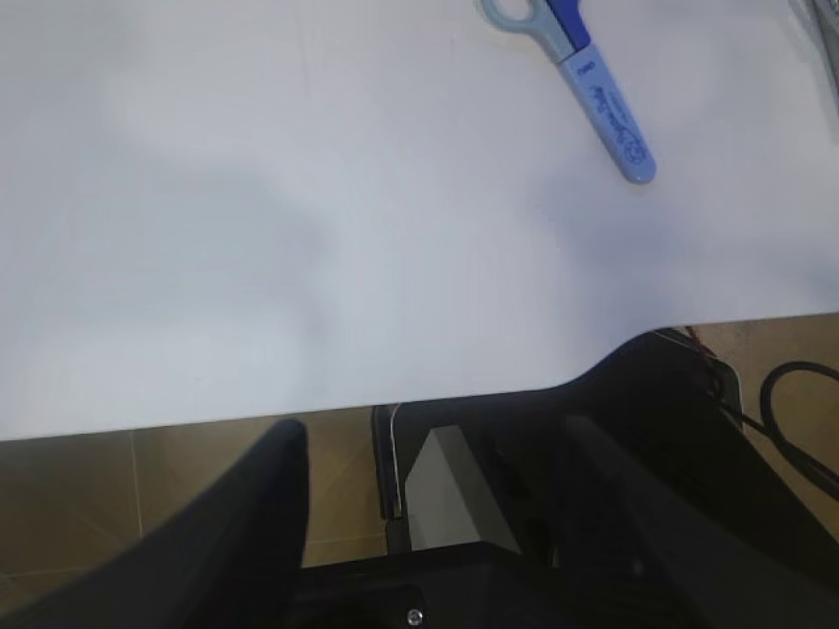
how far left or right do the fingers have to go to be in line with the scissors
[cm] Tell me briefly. Best guess: 5.8 cm right.
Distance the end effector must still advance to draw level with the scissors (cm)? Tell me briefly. About 22.0 cm along the axis.
